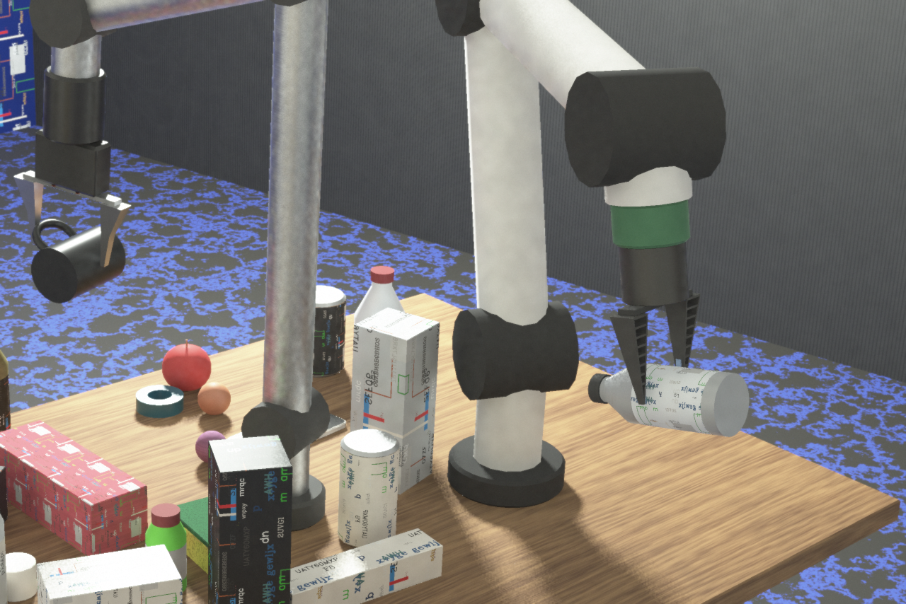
[INFO] camera depth of the cylinder at column 20, row 576: 179 centimetres
[INFO] more distant: pixel column 883, row 388 or the mug at column 72, row 262: pixel column 883, row 388
[INFO] viewer distance to the box at column 72, row 490: 189 centimetres
[INFO] pixel column 170, row 497 observed depth: 203 centimetres
[INFO] pixel column 411, row 138 depth: 518 centimetres
[INFO] pixel column 112, row 269 depth value: 203 centimetres
[INFO] nearer the camera, pixel column 8, row 298 or pixel column 329, row 166: pixel column 8, row 298
